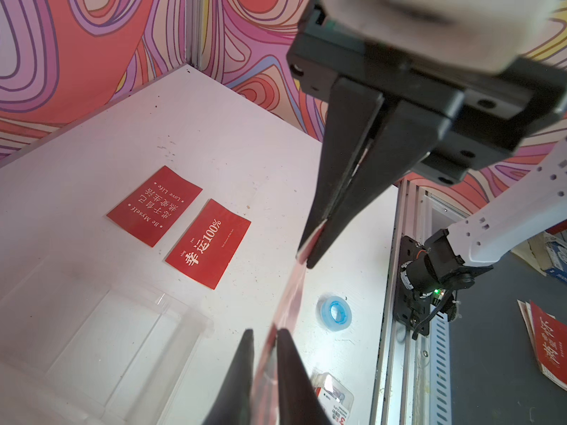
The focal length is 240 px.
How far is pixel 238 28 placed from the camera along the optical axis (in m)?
0.635

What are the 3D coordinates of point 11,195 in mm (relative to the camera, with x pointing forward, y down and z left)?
(349, -26, 439)

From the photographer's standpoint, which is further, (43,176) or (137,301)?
(43,176)

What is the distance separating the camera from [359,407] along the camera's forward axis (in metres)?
0.372

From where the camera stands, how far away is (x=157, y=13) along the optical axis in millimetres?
550

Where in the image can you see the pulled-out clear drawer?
(71, 331)

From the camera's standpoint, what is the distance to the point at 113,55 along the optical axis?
49.8 cm

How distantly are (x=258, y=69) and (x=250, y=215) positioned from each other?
44.7 centimetres

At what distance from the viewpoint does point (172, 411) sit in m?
0.293

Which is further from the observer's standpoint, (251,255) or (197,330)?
(251,255)

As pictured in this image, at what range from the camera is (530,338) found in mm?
560

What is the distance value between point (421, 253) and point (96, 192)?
26.83 inches

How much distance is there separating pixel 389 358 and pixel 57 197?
626 mm

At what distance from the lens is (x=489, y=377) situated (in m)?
0.476

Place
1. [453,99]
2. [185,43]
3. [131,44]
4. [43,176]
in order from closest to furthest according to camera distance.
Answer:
1. [453,99]
2. [43,176]
3. [131,44]
4. [185,43]

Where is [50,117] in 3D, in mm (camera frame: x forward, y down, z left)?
(435, -177, 463)

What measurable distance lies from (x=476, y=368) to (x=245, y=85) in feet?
2.786

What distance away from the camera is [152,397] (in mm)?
292
